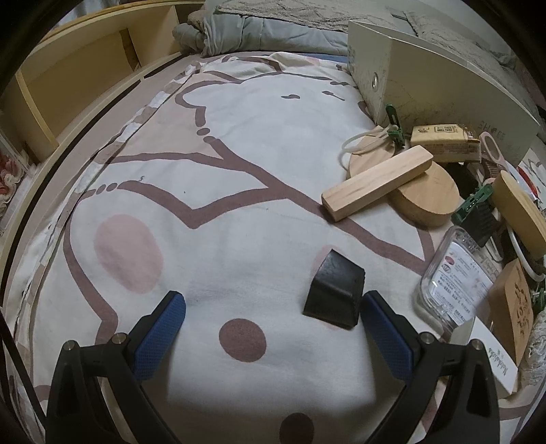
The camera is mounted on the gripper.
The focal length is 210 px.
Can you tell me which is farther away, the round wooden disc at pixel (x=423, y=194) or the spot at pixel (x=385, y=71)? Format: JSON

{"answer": "spot at pixel (x=385, y=71)"}

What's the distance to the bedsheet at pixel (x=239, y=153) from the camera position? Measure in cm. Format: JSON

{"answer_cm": 16.7}

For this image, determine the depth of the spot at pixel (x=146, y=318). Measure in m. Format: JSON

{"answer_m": 0.076}

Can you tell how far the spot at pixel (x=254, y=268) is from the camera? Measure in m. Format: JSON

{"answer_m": 0.111}

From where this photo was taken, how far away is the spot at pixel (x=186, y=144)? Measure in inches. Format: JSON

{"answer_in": 6.9}

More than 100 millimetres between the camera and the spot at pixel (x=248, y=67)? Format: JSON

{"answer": true}

